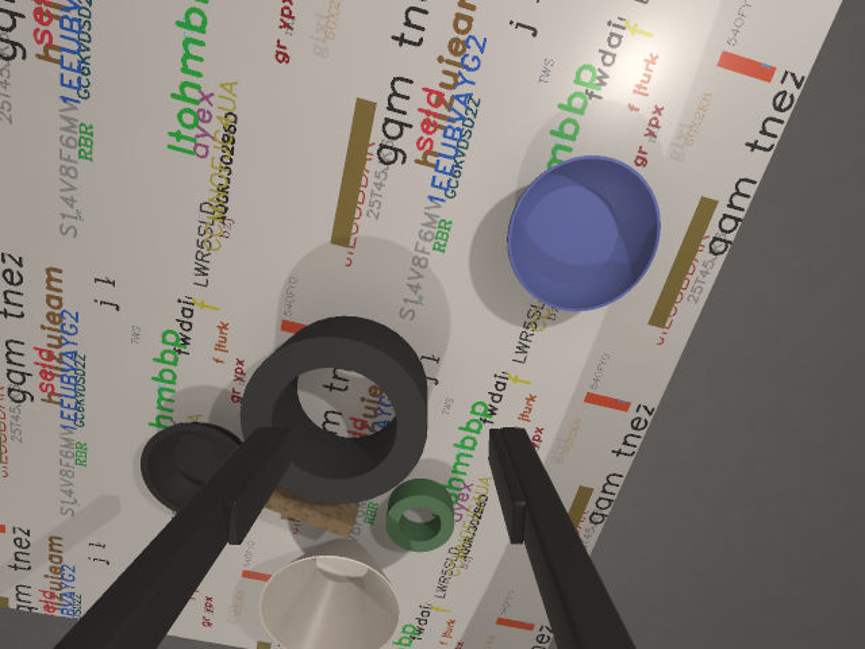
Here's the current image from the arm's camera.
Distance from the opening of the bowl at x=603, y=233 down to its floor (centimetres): 2.2
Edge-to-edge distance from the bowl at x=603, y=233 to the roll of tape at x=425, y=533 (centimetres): 16.3
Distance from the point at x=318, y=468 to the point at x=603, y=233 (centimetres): 23.7
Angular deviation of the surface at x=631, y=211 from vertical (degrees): 41
